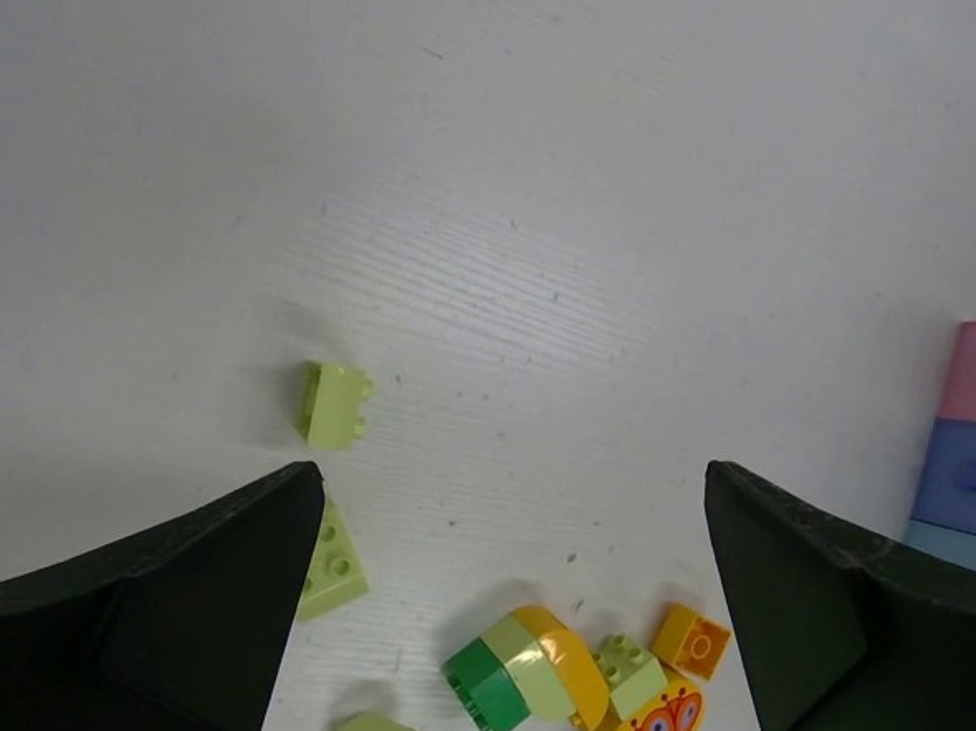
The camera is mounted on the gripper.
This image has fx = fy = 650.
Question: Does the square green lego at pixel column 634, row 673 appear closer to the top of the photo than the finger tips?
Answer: No.

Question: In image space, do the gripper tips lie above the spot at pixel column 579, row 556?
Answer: Yes.

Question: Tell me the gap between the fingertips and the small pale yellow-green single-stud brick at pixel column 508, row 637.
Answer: 7.4 inches.

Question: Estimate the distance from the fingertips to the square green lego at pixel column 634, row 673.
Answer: 8.8 inches.

